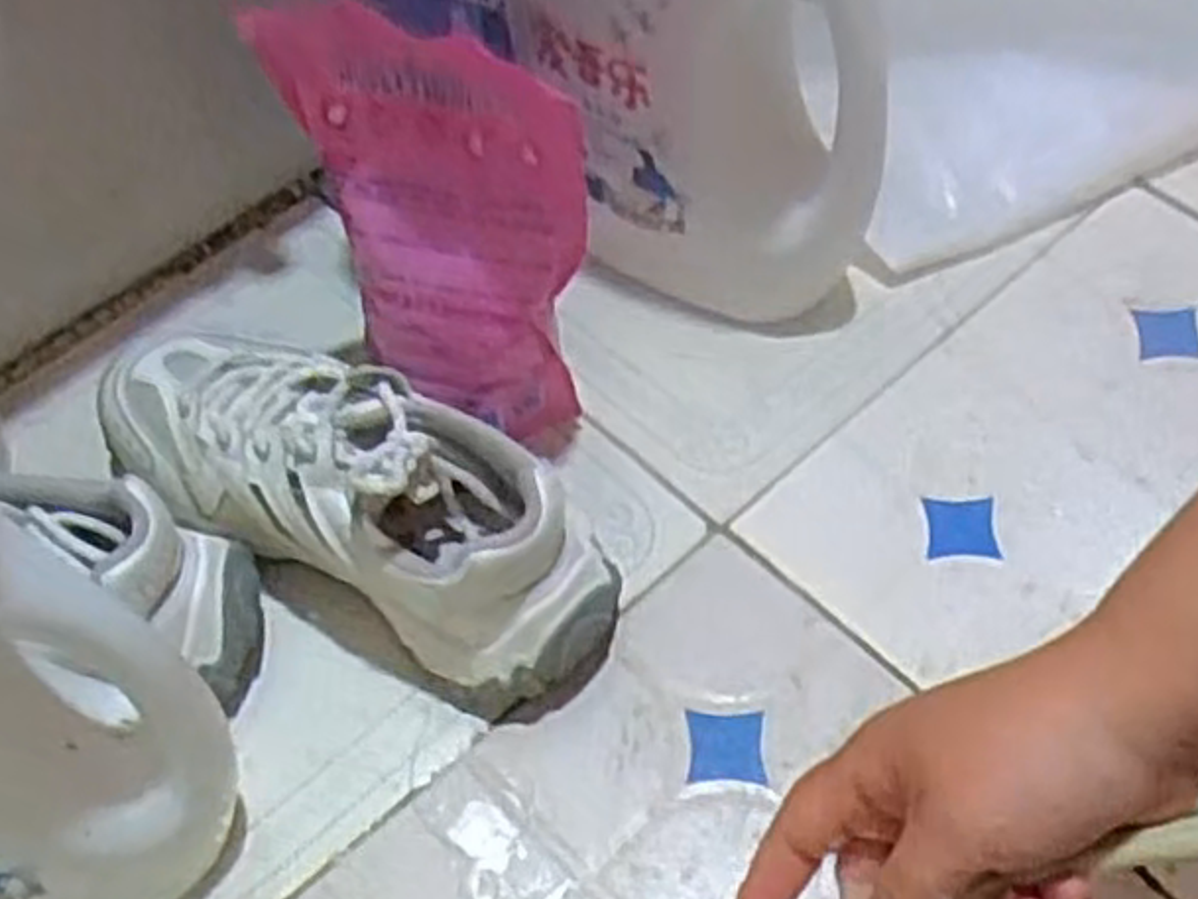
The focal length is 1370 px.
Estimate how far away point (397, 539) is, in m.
0.523
